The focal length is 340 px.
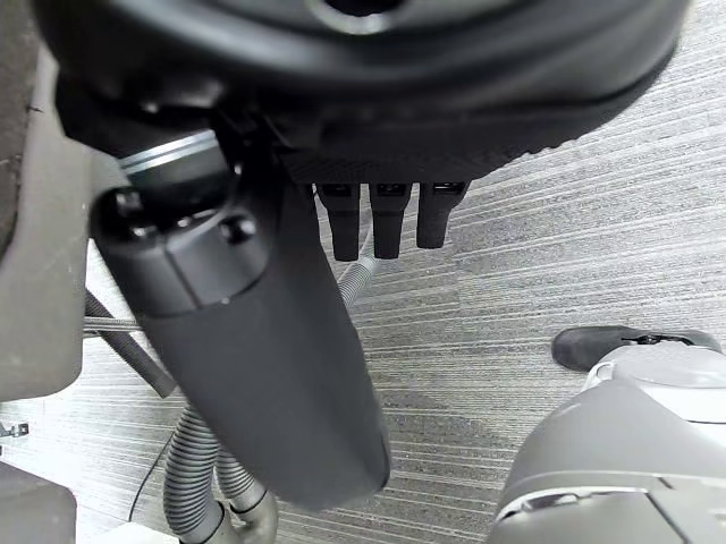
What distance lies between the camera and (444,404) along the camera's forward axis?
60.5cm

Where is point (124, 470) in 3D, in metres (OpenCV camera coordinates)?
(-0.709, 0.565, 0.988)

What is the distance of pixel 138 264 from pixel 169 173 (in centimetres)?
1.3

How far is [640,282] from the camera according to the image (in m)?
0.478

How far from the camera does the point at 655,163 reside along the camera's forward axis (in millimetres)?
476

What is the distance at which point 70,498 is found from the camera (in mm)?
263

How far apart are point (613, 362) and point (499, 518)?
317 millimetres

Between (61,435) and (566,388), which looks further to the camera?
(61,435)

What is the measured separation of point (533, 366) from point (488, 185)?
11.95 inches

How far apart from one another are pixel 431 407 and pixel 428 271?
0.244 m

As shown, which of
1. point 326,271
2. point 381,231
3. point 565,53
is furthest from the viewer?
point 381,231

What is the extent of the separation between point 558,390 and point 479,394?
0.120 meters

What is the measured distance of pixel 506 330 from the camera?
555 mm

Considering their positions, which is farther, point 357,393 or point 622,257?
point 622,257

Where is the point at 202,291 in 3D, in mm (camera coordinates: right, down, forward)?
(-23, 2, 48)

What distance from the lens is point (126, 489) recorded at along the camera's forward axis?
0.975 meters

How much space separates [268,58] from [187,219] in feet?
0.077

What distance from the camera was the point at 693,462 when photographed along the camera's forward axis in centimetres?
13.0

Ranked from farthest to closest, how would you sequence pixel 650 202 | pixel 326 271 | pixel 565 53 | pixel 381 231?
pixel 650 202, pixel 381 231, pixel 326 271, pixel 565 53

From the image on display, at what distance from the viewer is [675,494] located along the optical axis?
113 millimetres

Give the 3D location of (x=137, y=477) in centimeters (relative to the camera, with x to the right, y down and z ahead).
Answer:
(-64.8, 56.6, 95.7)

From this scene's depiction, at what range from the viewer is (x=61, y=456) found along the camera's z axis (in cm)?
116.4

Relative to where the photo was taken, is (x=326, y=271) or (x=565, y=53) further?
(x=326, y=271)
